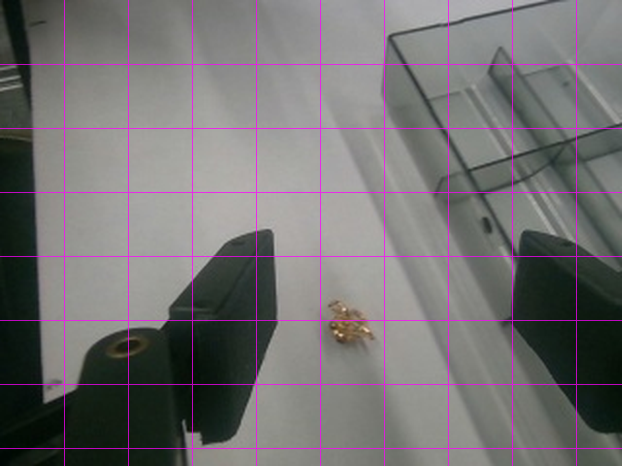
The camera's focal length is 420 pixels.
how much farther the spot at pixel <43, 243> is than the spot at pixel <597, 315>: 116 millimetres
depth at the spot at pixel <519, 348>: 158 millimetres
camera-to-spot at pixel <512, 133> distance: 201 millimetres
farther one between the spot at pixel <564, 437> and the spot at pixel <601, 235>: the spot at pixel <601, 235>
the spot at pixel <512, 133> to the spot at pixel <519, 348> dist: 106 millimetres
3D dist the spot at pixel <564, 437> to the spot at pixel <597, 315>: 105 millimetres
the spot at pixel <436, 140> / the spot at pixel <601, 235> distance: 90 millimetres
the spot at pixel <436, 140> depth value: 156 millimetres
